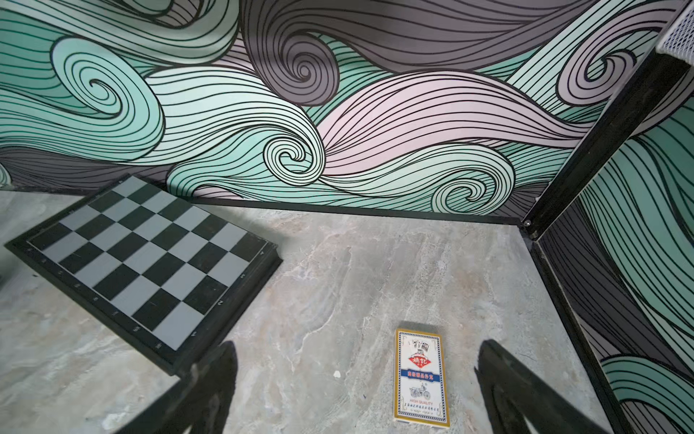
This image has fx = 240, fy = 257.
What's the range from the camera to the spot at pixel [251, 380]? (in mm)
Approximately 291 mm.
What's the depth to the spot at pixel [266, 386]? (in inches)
Approximately 11.4 in.
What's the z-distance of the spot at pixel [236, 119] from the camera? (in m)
Approximately 0.405 m.
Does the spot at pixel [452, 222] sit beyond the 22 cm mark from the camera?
Yep.
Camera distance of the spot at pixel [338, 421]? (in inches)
Approximately 10.7 in.
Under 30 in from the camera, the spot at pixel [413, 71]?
Yep.
